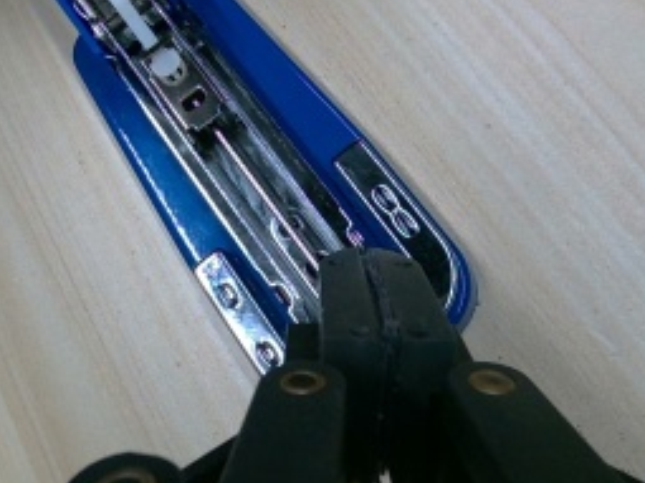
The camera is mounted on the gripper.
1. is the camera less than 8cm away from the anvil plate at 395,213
no
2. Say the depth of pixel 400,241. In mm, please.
About 132mm from the camera.
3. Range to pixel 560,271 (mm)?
Around 133mm.
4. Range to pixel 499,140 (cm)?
It's about 14.2cm away.
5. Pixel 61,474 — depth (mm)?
Roughly 149mm from the viewpoint.
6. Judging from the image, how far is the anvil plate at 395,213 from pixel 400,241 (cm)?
About 0.7cm, straight-line.
